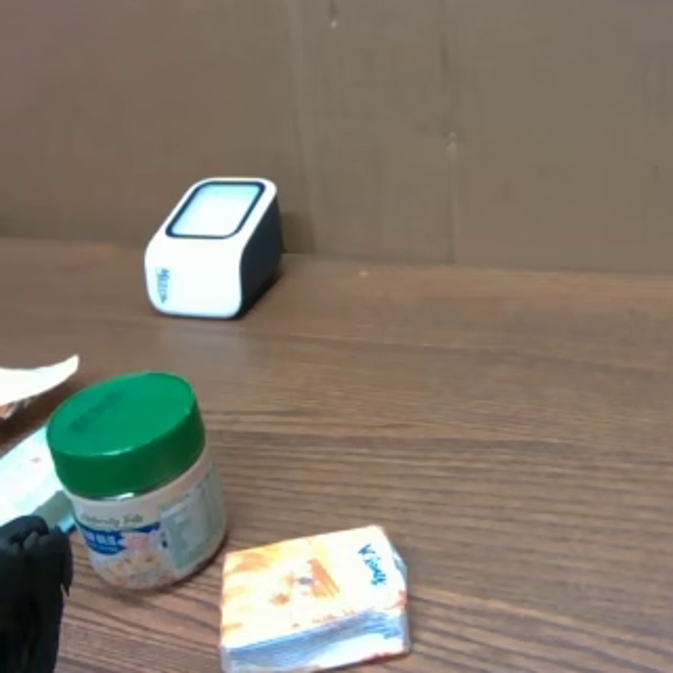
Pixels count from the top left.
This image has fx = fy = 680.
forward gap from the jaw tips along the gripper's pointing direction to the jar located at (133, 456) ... 16 cm
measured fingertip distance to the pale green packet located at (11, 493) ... 34 cm
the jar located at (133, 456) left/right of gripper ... left
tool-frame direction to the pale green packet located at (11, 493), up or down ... down
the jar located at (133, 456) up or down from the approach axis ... down
